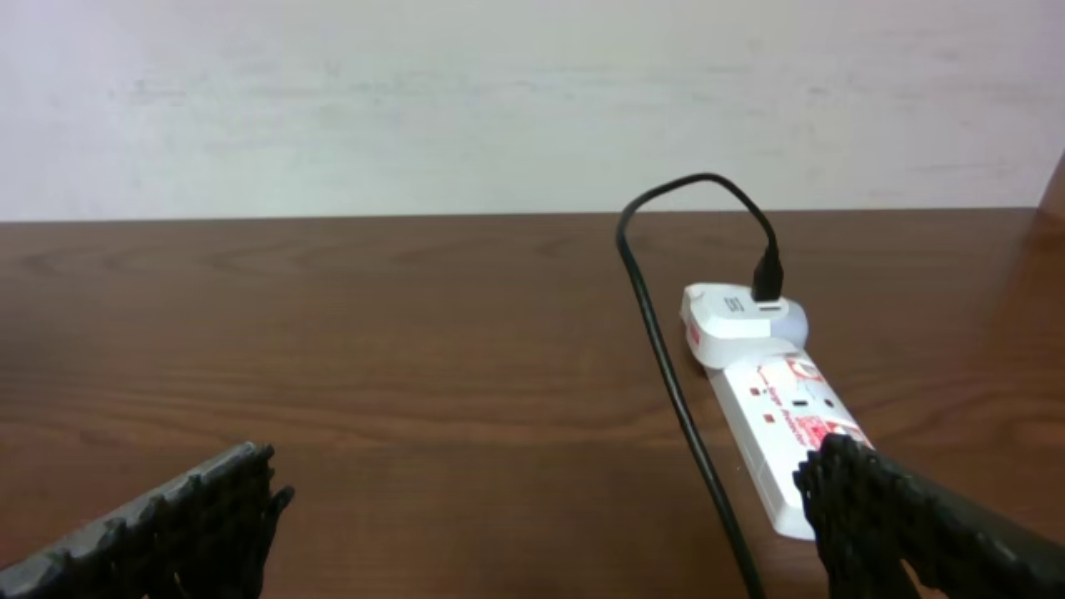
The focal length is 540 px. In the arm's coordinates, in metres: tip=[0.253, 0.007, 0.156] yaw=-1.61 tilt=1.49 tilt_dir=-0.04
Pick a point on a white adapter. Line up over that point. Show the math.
White adapter: pixel (782, 406)
Spot straight below the gripper: below the image
Gap right in the image ≈ 0.139 m
Gap up in the image ≈ 0.171 m
Image right, in the arm's axes = (cos(yaw), sin(yaw)) = (cos(-1.61), sin(-1.61)) = (-0.039, -0.999)
Image up, in the arm's axes = (-sin(yaw), cos(yaw)) = (0.999, -0.039)
Move = gap right × image right + gap up × image up = 0.139 × (-0.039, -0.999) + 0.171 × (0.999, -0.039) = (0.165, -0.146) m
Goal = tip + move = (0.253, 0.007) + (0.165, -0.146) = (0.418, -0.139) m
Length of the move = √(0.165² + (-0.146)²) = 0.220 m
Already lined up (within 0.02 m)? 0.220 ≥ 0.02, so no
